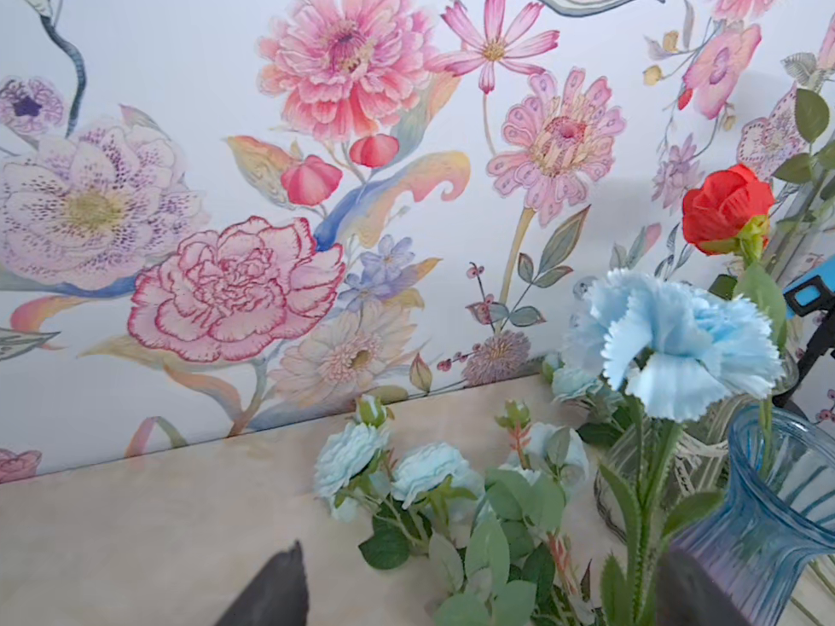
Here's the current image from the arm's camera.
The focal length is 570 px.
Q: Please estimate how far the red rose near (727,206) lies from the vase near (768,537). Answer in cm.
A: 22.7
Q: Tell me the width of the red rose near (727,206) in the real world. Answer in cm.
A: 7.2
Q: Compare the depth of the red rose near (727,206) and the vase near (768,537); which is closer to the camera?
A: vase
